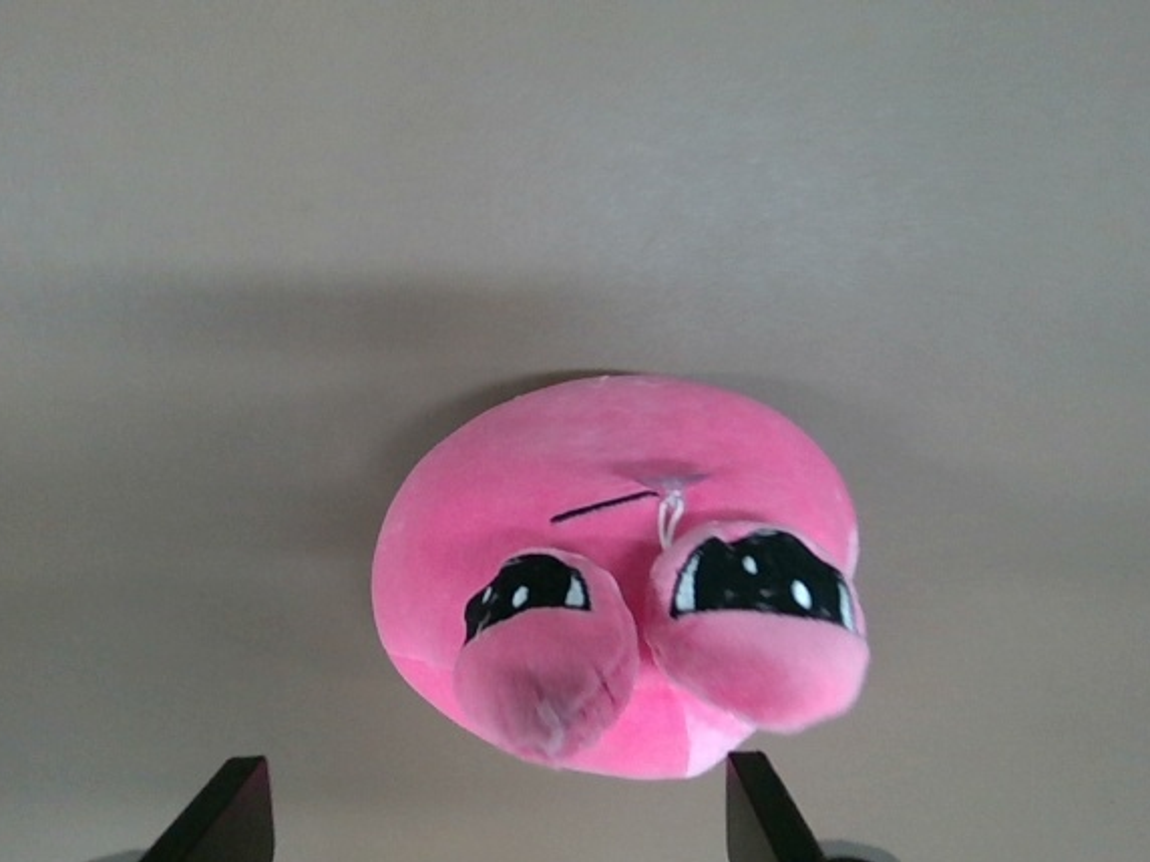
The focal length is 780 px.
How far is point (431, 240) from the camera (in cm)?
33.3
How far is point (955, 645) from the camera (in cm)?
38.5
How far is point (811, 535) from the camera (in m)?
0.238
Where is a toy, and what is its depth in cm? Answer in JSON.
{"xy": [616, 561], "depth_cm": 22.2}
